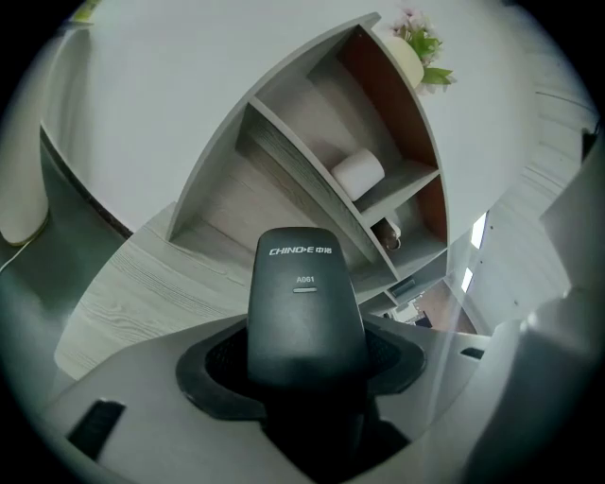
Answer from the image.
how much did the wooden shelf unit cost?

there's no way to tell the price of the shelf unit from this photo.

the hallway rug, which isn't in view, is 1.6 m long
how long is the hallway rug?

1.6 m

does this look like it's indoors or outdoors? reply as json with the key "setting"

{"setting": "indoors"}

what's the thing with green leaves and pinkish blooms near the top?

a plant with flowers

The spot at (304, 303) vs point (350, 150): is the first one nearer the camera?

yes

